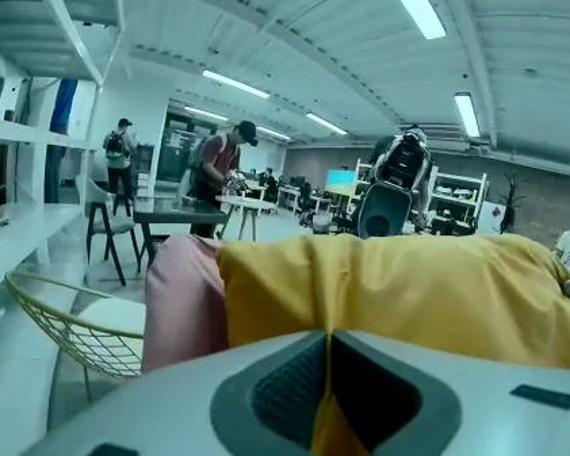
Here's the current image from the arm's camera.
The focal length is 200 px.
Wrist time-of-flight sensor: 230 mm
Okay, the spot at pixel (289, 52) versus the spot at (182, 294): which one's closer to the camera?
spot at (182, 294)
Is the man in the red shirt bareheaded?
No, he's wearing a dark cap.
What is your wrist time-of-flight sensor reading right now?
My wrist time-of-flight sensor reads 230 mm.
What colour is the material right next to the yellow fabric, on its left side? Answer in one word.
Pink
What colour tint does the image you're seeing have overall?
A bluish-green tint
